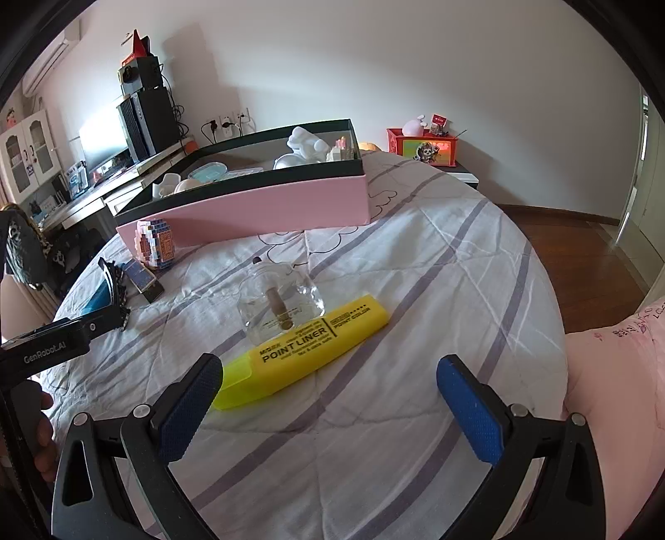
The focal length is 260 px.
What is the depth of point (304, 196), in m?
0.199
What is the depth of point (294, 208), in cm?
20.7
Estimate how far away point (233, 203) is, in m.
0.203
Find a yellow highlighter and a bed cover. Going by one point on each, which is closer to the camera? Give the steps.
Yellow highlighter: at (289, 357), depth ≈ 11.8 cm
Bed cover: at (361, 450), depth ≈ 9.1 cm
Comparison: 9.1 < 11.8
Answer: bed cover
